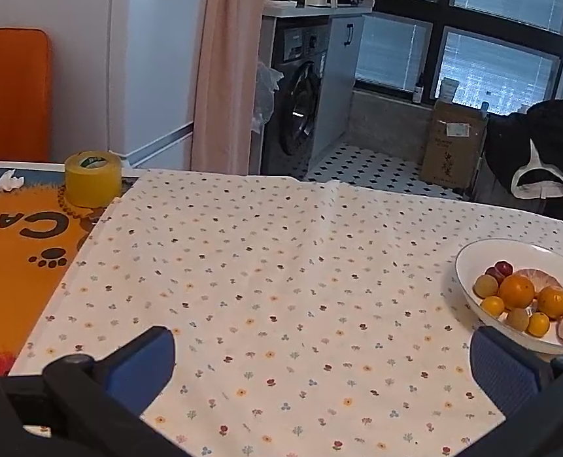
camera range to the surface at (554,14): 93 in.
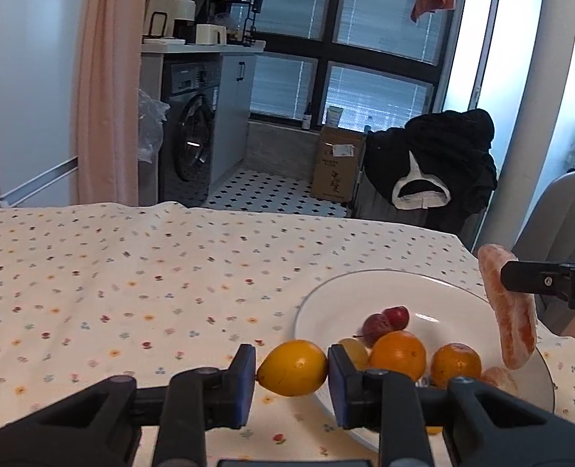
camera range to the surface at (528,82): 41 in.
